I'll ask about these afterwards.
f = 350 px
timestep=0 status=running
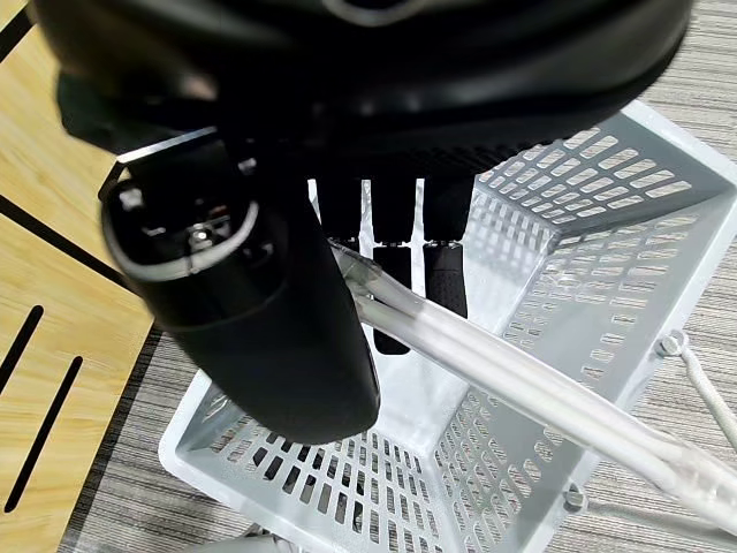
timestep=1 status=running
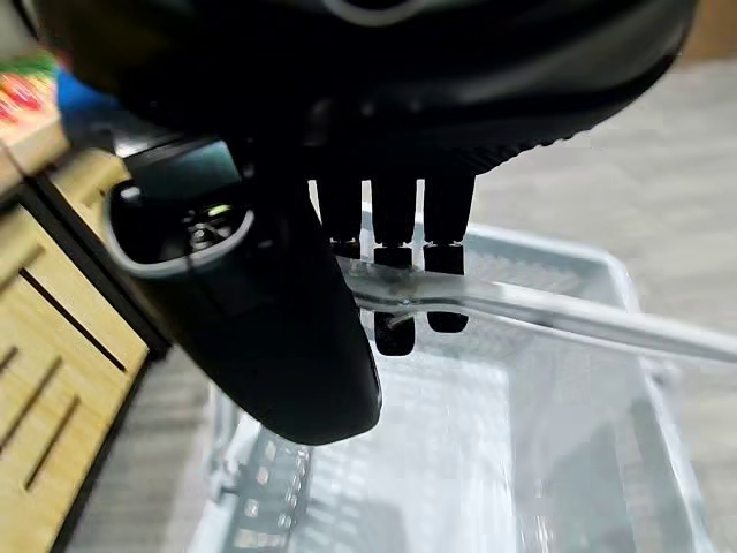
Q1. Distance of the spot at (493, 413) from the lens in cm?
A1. 42.0

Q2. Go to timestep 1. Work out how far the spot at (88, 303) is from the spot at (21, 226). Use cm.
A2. 21.7

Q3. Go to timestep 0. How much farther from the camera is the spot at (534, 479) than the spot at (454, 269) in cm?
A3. 12.0

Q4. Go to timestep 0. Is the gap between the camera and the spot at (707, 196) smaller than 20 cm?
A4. Nope

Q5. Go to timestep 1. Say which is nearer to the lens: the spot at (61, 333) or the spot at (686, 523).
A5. spot at (686, 523)

